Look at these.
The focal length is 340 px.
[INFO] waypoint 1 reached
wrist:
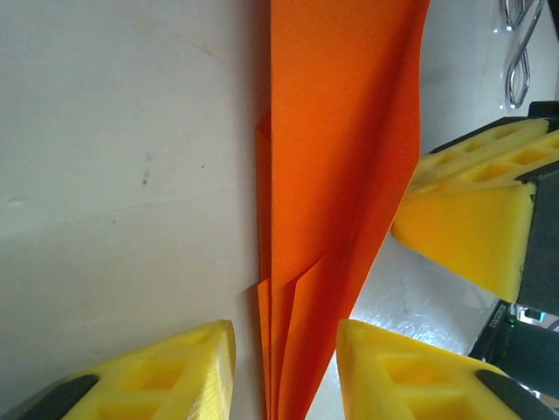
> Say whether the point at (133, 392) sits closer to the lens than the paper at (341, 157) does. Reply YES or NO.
YES.
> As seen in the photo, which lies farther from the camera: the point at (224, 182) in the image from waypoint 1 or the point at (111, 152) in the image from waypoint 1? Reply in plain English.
The point at (224, 182) in the image from waypoint 1 sits farther back.
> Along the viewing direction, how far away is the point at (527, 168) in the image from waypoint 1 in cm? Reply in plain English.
I'd estimate 9.5 centimeters.
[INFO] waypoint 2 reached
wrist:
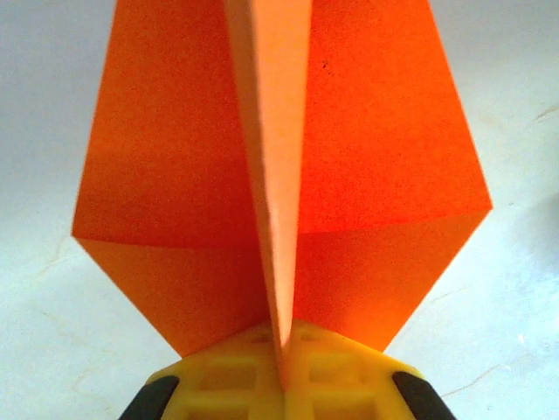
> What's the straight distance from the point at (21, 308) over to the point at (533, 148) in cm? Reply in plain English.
About 21.9 centimeters, straight-line.
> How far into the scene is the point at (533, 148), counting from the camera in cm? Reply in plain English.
Somewhere near 14.4 centimeters.
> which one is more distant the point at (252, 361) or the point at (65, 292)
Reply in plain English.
The point at (65, 292) lies farther out.
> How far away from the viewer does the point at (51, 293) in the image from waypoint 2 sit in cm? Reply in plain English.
Its depth is about 13.3 centimeters.
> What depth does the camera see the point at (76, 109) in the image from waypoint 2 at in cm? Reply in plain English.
Roughly 11.2 centimeters.
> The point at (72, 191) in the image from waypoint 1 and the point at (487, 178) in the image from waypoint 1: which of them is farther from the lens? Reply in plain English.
Looks like the point at (487, 178) in the image from waypoint 1.
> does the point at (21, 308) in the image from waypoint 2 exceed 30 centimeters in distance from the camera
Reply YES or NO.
NO.
